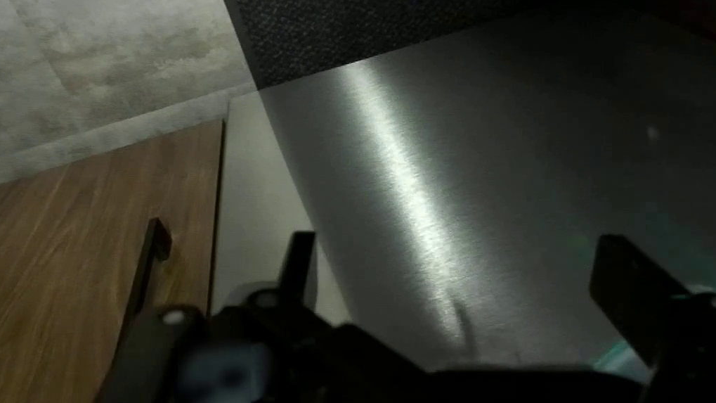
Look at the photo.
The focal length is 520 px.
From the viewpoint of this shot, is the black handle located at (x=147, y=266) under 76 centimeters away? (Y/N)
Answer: Y
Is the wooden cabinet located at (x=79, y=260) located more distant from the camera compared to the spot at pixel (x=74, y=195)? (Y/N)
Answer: N
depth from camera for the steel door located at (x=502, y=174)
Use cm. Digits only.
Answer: 47.6
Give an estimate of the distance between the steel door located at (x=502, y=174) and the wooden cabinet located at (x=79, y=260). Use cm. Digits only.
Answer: 45.4
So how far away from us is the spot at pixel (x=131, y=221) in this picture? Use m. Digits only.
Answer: 0.603
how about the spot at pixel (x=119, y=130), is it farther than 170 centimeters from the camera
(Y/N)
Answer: N
